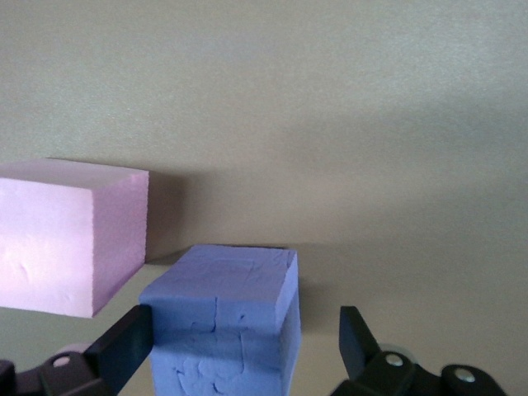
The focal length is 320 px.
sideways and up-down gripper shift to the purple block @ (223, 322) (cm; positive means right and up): (-0.9, 1.2)
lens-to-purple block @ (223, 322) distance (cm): 13.9
